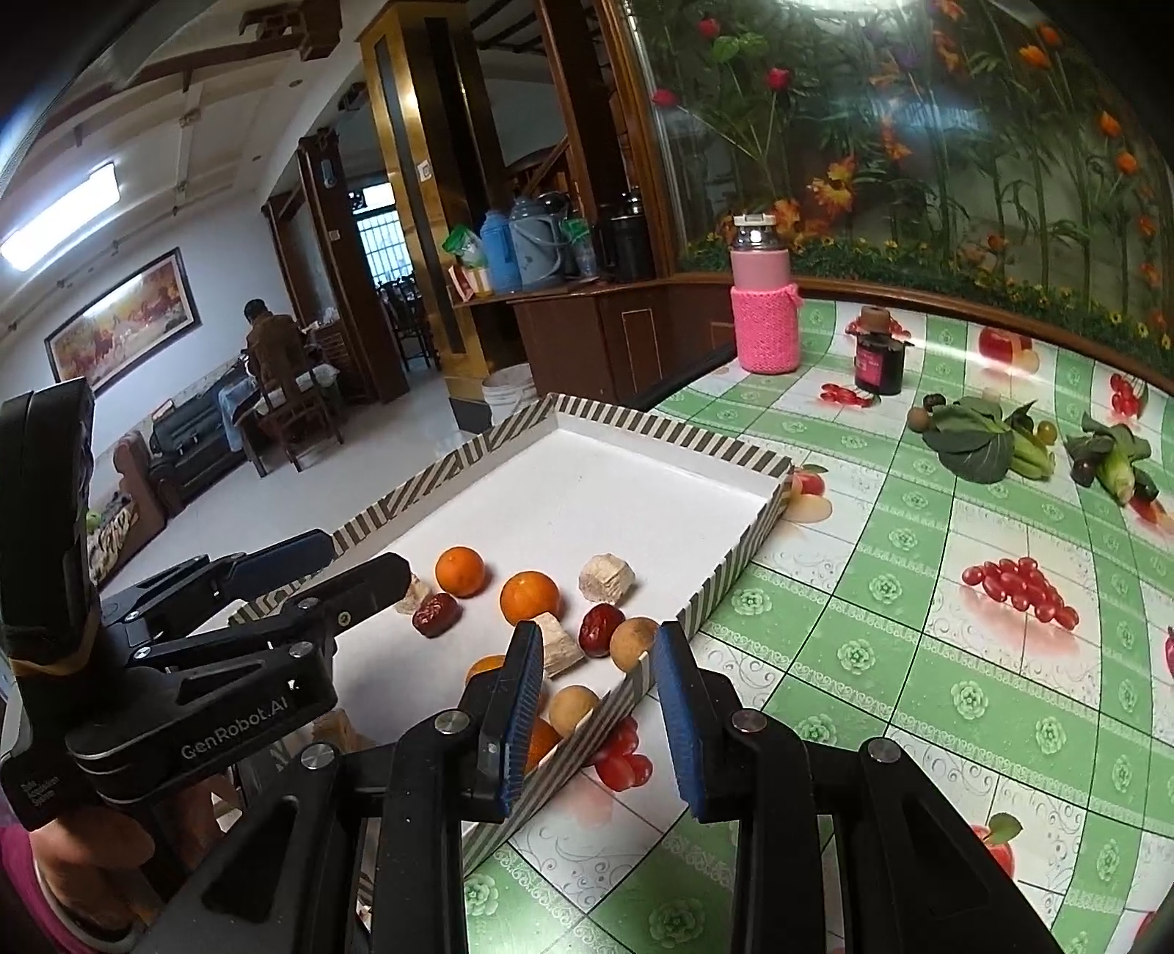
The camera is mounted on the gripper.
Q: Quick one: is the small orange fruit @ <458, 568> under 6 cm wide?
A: yes
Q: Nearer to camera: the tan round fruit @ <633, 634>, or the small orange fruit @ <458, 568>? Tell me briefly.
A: That would be the tan round fruit.
